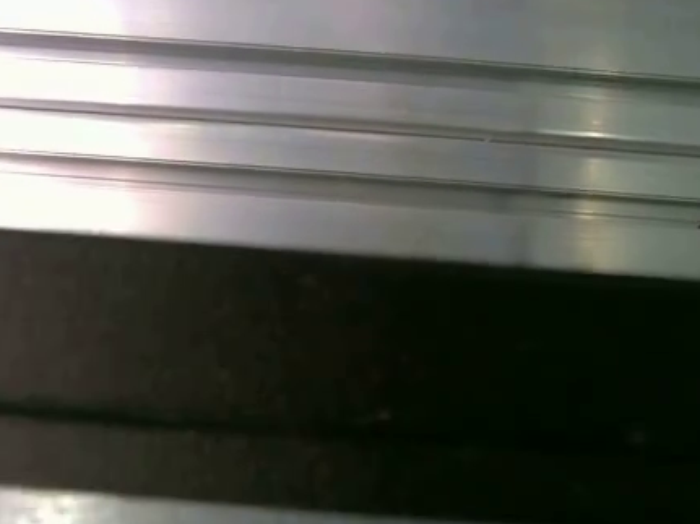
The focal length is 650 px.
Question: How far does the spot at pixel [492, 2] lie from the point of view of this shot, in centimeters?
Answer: roughly 21.0 cm

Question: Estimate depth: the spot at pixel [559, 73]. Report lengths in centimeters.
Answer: roughly 20.8 cm

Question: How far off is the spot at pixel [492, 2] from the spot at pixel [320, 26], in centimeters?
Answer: roughly 5.7 cm

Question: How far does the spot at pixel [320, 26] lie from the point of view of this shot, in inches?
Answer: roughly 8.2 in

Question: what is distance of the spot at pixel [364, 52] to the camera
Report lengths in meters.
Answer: roughly 0.209 m

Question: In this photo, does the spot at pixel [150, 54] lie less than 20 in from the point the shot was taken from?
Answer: yes

